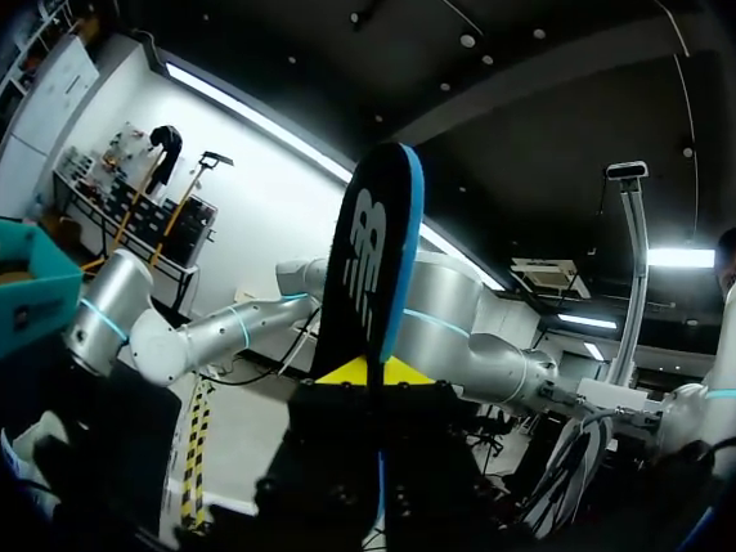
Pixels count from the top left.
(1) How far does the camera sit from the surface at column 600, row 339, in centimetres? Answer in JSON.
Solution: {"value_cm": 391.2}
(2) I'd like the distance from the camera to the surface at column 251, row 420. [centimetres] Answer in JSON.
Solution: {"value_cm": 178.8}
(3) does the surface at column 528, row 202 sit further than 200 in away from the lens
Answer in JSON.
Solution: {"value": false}
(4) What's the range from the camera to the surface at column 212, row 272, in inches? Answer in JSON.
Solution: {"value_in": 104.9}
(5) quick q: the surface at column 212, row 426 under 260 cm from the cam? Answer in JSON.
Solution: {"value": true}
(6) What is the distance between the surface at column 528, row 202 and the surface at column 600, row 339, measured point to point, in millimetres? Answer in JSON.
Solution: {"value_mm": 3710}
